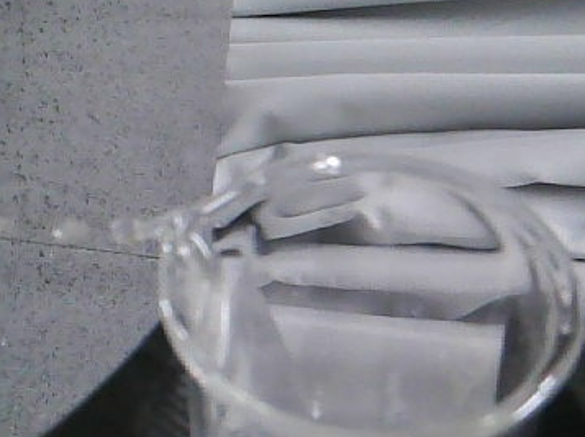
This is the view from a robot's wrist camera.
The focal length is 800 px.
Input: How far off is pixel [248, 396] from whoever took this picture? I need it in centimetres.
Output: Around 8.4 centimetres.
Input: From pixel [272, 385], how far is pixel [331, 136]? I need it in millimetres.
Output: 512 millimetres or so.
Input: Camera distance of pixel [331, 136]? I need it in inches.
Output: The depth is 25.0 inches.
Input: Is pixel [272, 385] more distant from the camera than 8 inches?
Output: no
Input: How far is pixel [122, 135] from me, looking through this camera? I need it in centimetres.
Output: About 50.8 centimetres from the camera.
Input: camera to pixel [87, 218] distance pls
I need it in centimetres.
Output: Around 48.1 centimetres.
